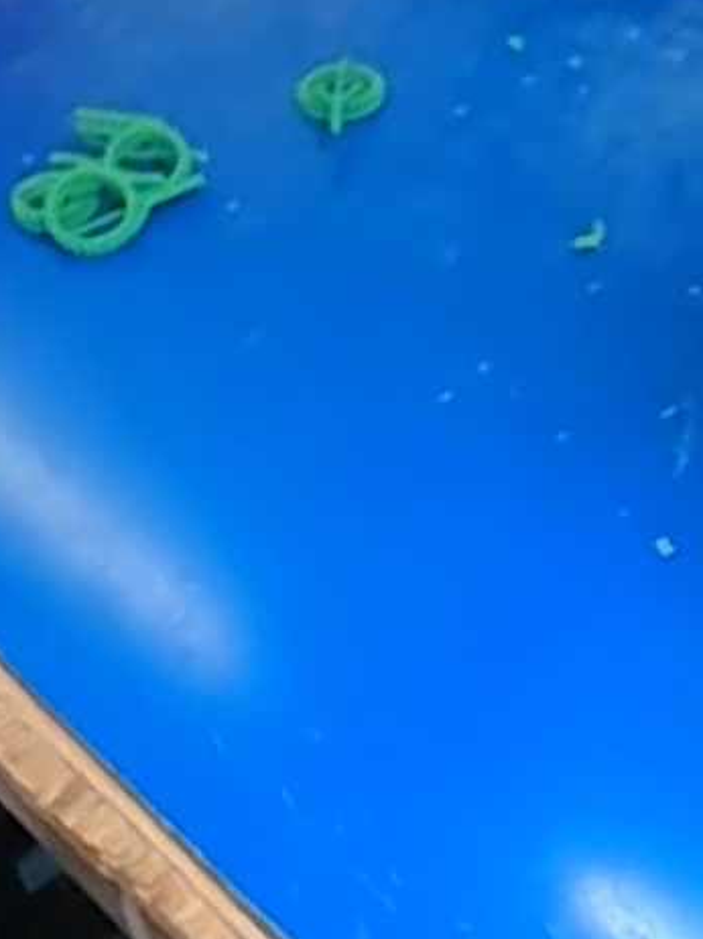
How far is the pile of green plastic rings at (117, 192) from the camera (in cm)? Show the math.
Edge pixels: (165, 120), (58, 250)
Physical size: about 4.4 cm
Apparent size = sqrt((165 - 58)^2 + (250 - 120)^2) = 168 px
Focal length: about 1540 px
Depth = focal length * physical size / apparent size = 1540 * 4.4 / 168 = 40.3 cm
